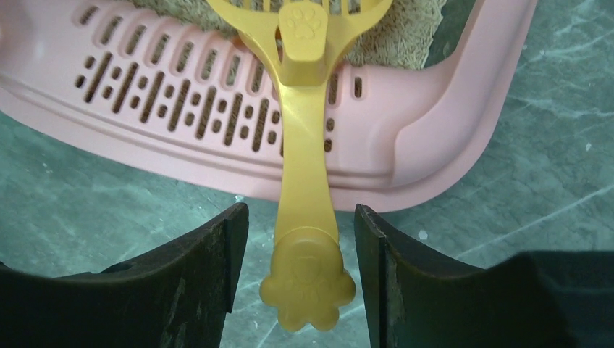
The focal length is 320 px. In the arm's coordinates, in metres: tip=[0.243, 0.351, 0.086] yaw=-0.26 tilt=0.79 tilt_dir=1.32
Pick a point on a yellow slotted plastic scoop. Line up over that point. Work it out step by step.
Yellow slotted plastic scoop: at (308, 288)
Where the gripper would land: (300, 212)
Offset right in the picture ≈ 0.004 m
Offset up in the picture ≈ -0.028 m
Picture right, in the arm's axes = (cos(yaw), sin(yaw)) = (cos(-0.26), sin(-0.26)) = (0.966, -0.257)
Picture up, in the arm's axes = (-sin(yaw), cos(yaw)) = (0.257, 0.966)
Move = offset right × picture right + offset up × picture up = 0.004 × (0.966, -0.257) + (-0.028) × (0.257, 0.966) = (-0.003, -0.028) m
New position = tip + move = (0.243, 0.351) + (-0.003, -0.028) = (0.240, 0.323) m
Length of the move = √((-0.003)² + (-0.028)²) = 0.028 m
Lined up already (within 0.02 m)? 0.028 ≥ 0.02, so no
